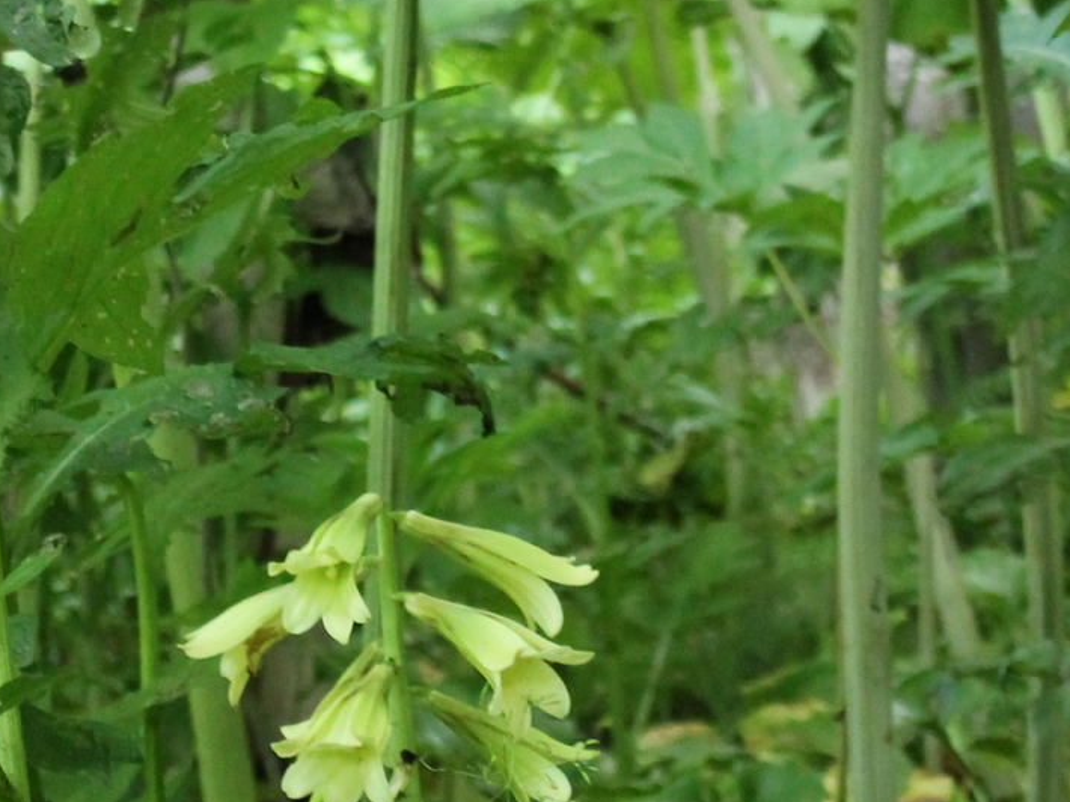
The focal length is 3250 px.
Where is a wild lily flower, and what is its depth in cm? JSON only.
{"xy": [508, 564], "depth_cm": 204.4}
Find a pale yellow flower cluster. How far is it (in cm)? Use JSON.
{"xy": [369, 685], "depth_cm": 195.6}
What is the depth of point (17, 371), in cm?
188.7
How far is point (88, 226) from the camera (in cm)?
187.0
